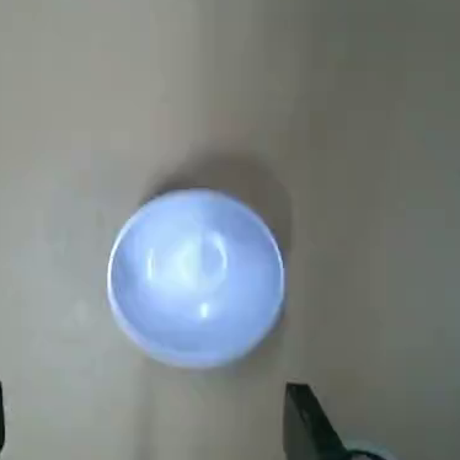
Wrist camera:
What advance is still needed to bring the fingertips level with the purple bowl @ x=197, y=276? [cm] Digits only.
26.2

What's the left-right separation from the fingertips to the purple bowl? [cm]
2.6 right

